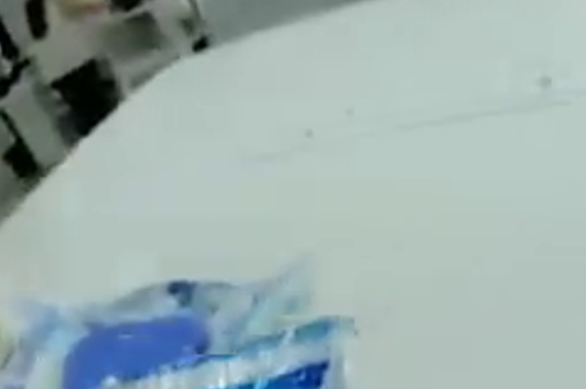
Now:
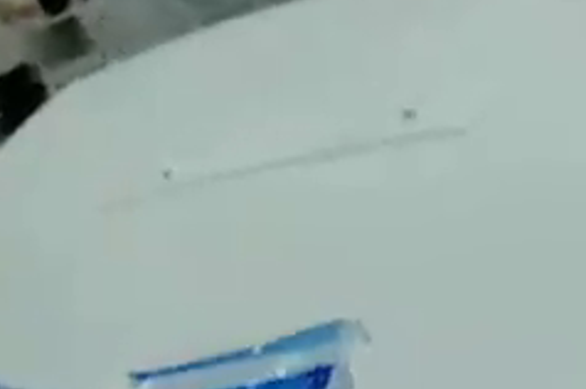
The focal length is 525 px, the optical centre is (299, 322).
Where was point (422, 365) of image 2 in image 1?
out of view
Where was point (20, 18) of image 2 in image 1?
[88, 14]
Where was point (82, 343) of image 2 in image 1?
[281, 248]
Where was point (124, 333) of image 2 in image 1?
[328, 236]
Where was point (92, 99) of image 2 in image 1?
[197, 77]
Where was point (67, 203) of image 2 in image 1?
[217, 151]
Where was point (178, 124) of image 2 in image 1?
[318, 89]
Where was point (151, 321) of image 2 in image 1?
[355, 226]
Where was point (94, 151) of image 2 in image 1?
[230, 112]
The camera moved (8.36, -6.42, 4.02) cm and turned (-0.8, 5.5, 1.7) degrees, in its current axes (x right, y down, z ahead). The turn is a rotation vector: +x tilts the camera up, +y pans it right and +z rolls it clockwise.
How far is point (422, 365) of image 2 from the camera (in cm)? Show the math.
Same point in image 1: out of view, so can't triangulate
Depth by eye ≈ 20.5 cm
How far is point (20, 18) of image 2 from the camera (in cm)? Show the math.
Same point in image 1: (88, 14)
Lens distortion: too large to triangulate
Depth by eye ≈ 249.5 cm
